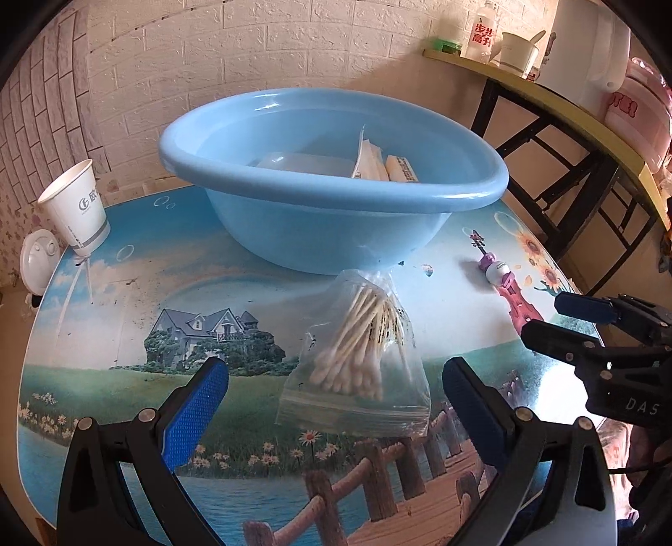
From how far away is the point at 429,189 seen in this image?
0.088 m

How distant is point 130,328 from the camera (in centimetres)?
13.8

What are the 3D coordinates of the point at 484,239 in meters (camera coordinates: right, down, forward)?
(0.158, -0.048, 0.238)

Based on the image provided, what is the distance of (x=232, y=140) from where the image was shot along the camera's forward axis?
0.204 m

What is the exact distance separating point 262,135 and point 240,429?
0.263 metres

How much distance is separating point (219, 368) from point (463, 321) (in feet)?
0.522

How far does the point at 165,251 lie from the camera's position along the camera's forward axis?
0.185 meters

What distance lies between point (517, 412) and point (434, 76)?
2.514 ft

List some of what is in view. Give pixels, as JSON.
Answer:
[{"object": "kettle", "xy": [588, 59]}, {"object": "table", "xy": [557, 389]}]

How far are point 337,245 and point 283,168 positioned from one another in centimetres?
16.4

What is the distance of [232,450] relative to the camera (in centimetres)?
10.5

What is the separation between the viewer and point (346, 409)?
0.106 metres

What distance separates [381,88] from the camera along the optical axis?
0.518 meters

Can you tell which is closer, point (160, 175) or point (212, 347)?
point (212, 347)

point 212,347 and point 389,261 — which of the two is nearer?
point 212,347

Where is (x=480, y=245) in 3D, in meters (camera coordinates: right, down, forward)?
(0.147, -0.039, 0.230)

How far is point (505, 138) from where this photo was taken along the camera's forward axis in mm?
483

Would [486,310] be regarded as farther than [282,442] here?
Yes
